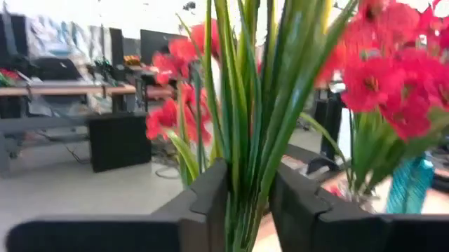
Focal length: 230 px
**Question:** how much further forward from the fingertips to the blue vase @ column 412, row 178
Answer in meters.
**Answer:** ~0.242 m.

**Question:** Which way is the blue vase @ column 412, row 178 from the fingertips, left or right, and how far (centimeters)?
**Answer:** Right 31.2 cm.

